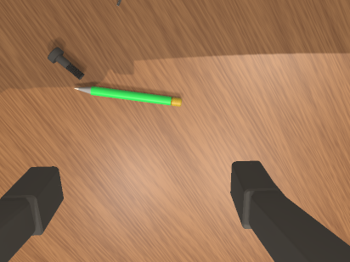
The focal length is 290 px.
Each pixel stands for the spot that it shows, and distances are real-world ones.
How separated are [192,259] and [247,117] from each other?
197 mm

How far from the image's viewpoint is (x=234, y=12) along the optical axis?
262 millimetres

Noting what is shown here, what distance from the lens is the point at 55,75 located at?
285 mm

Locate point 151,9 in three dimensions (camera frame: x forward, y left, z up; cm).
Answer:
(26.2, 2.2, 11.3)

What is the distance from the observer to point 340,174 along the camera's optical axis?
0.321 metres

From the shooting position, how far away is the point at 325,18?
0.861ft

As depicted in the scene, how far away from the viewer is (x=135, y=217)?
345 millimetres

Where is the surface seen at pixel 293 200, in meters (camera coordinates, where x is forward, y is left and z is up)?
(0.334, -0.137, -0.080)

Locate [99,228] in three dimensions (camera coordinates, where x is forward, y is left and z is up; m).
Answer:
(0.352, 0.092, -0.118)

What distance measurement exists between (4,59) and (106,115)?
11.2 centimetres

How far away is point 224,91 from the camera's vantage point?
0.289 meters

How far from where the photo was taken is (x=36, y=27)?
0.269 meters

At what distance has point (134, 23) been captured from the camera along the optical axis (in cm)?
26.6

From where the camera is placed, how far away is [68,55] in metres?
0.278
